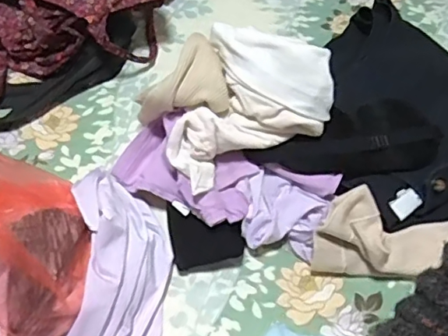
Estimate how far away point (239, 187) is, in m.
0.534
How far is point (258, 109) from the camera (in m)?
0.494
